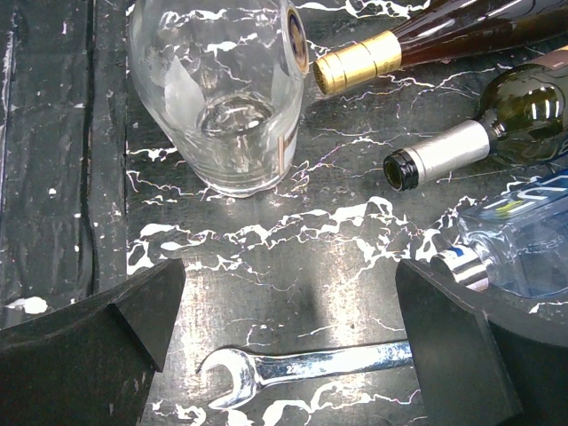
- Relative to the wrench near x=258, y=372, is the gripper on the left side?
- no
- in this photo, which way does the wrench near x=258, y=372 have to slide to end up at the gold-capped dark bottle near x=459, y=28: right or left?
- right
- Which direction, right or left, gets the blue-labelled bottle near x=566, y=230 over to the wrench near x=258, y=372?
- left
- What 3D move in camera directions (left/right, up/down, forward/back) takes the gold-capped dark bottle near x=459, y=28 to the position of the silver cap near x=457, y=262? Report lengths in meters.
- 0.021 m to the left, 0.172 m down and 0.045 m back
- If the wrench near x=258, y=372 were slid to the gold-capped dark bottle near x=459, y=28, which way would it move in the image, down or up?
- up
